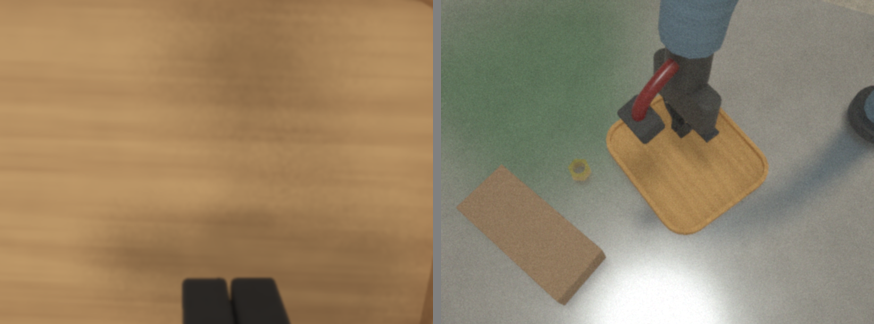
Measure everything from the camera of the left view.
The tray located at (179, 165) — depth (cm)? 15.6 centimeters or so.
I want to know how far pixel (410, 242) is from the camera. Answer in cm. Around 16.9 centimeters.
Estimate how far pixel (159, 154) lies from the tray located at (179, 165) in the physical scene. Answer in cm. roughly 0.8 centimeters
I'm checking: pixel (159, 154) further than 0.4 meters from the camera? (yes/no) No
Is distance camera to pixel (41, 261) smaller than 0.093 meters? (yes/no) No
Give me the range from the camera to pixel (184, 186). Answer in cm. Maybe 15.9 centimeters.
